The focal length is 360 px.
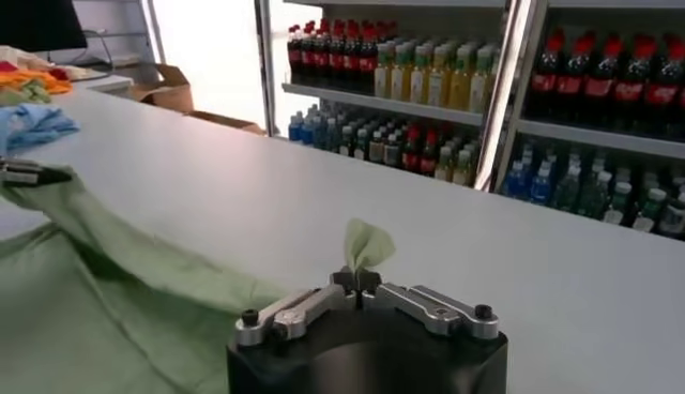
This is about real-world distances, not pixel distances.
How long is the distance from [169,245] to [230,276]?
0.301 feet

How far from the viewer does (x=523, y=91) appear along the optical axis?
108.4 centimetres

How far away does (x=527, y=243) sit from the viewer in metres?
0.452

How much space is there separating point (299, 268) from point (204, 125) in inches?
22.70

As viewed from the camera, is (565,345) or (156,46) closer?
(565,345)

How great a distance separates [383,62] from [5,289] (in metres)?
1.220

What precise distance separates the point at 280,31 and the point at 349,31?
1077 millimetres

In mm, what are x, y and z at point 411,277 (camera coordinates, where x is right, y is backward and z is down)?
(73, -400, 86)

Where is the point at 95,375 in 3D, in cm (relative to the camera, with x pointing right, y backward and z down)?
(-20.7, -29.1, 14.4)

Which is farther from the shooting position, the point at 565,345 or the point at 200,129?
the point at 200,129

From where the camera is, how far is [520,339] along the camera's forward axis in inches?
12.92

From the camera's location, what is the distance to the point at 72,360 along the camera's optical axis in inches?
11.95

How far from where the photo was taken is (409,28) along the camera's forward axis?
151.1 centimetres

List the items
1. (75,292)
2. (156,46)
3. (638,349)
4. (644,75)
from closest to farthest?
1. (638,349)
2. (75,292)
3. (644,75)
4. (156,46)

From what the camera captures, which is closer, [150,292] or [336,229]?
[150,292]

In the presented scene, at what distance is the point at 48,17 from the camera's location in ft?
4.474

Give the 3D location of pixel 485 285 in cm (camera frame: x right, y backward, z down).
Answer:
(15.3, -39.0, 9.3)

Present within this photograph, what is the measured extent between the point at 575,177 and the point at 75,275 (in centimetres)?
125.4

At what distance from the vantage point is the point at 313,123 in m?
1.586

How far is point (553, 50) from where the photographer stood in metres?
1.034

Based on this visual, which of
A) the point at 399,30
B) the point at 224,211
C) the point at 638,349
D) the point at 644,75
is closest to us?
the point at 638,349

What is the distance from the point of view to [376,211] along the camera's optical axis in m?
0.518

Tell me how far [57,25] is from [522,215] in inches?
70.65
